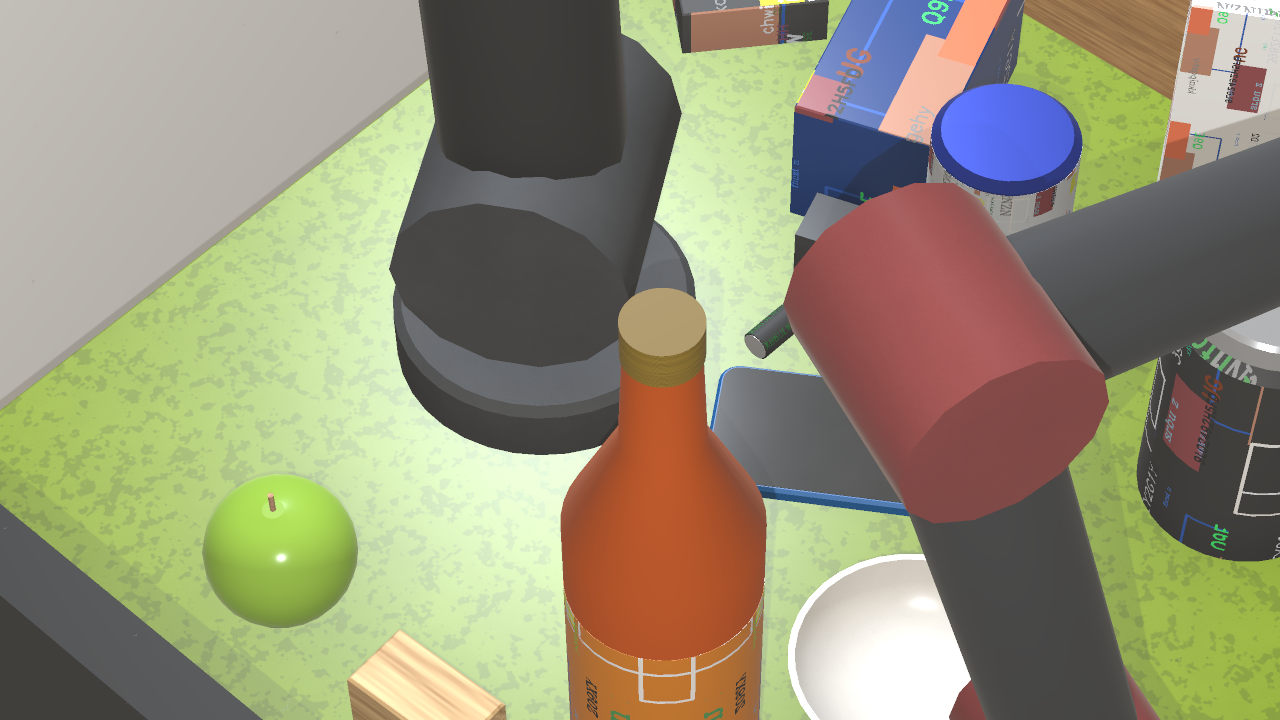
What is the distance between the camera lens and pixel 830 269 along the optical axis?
32.00 inches

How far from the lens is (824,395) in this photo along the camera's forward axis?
1374 millimetres

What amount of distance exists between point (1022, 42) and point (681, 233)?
0.21 metres

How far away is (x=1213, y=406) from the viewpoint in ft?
4.09

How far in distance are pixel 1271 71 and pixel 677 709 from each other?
0.37m

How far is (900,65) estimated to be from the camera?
1411 mm

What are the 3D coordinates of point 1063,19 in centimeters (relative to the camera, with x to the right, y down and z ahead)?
(34.9, -28.0, 249.4)

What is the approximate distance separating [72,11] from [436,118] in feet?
0.91

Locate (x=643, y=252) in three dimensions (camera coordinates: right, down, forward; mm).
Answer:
(2, -46, 1298)

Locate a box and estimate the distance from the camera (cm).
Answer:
(893,91), 140.1 cm

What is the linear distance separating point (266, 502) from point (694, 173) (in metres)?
0.31

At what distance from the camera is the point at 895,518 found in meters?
1.34

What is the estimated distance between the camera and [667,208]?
1.46 meters

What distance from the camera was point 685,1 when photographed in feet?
4.94

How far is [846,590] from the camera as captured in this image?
1.30m

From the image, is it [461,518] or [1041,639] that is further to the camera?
[461,518]

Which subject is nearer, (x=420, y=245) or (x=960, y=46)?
(x=420, y=245)

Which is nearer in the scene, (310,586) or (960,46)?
(310,586)
